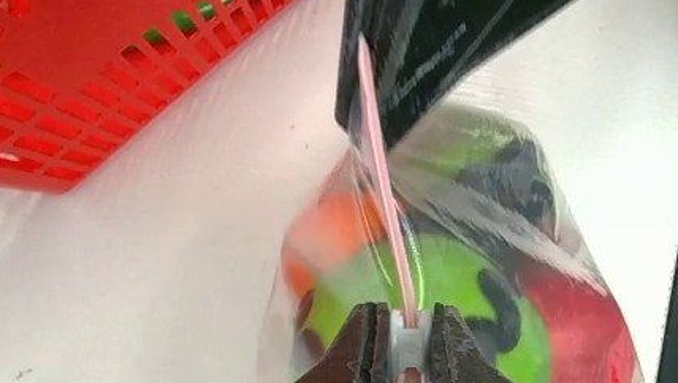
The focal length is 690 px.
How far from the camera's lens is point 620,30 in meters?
0.479

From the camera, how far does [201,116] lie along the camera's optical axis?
1.625 feet

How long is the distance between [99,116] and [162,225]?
8.6 cm

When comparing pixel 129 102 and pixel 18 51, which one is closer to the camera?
pixel 18 51

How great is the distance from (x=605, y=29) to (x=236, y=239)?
29.6 cm

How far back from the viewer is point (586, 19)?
484 mm

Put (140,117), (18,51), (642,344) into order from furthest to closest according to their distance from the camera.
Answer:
(140,117)
(642,344)
(18,51)

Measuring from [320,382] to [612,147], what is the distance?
0.412 meters

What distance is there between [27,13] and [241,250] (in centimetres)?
20.6

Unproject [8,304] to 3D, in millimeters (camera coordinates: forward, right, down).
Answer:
(482, -216, 76)

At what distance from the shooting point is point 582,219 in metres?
0.450

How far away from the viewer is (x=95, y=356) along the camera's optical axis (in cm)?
46.7

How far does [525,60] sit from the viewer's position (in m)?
0.481

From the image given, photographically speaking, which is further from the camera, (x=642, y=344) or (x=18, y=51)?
(x=642, y=344)

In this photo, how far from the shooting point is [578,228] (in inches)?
17.65

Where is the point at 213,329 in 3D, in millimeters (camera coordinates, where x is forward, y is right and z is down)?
(462, -81, 92)

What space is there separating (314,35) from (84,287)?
23.0 cm

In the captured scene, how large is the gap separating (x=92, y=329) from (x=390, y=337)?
15.50 inches

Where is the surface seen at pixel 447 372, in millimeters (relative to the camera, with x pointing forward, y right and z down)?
(101, 16, 27)

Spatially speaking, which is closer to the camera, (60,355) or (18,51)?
(18,51)

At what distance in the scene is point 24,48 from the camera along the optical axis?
13.04 inches

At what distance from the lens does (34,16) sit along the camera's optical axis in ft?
1.040

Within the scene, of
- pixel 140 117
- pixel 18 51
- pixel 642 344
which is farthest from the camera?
pixel 140 117
